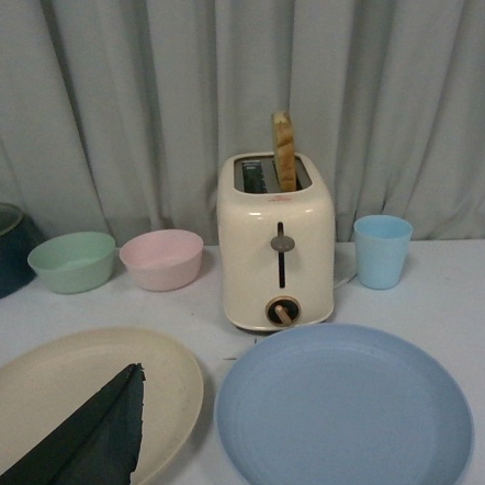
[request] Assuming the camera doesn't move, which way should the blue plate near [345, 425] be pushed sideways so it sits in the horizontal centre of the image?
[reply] left
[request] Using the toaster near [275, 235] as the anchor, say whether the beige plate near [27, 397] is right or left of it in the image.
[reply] left
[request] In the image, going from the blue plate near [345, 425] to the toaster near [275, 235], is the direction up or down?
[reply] up
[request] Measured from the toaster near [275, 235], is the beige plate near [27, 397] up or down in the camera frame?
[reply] down
